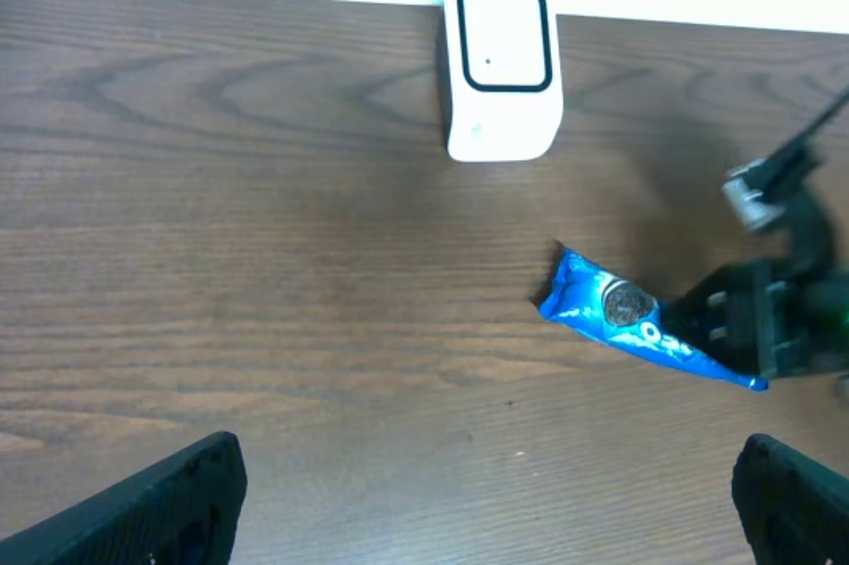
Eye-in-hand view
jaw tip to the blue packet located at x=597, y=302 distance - 304 millimeters
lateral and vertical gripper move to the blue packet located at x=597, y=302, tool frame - right: 83 millimeters, down: 113 millimeters
